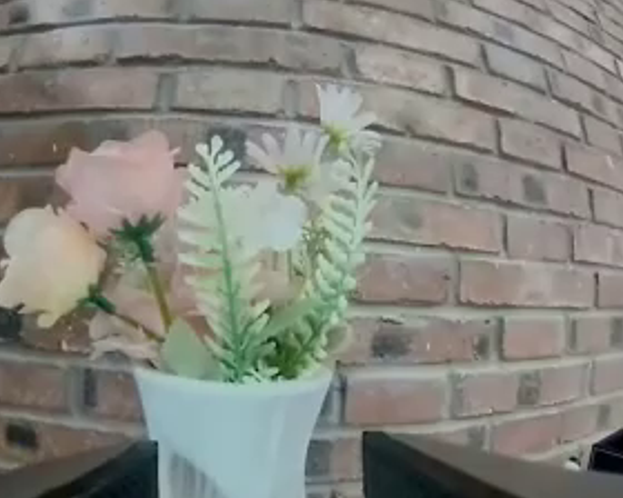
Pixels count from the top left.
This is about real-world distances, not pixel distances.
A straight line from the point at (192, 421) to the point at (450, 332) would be 299 millimetres long.
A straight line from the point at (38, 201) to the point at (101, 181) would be 252 millimetres long.
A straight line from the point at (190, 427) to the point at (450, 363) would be 301 millimetres long.
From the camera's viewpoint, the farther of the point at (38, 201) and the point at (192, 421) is the point at (38, 201).
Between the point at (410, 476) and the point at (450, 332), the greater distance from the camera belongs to the point at (450, 332).
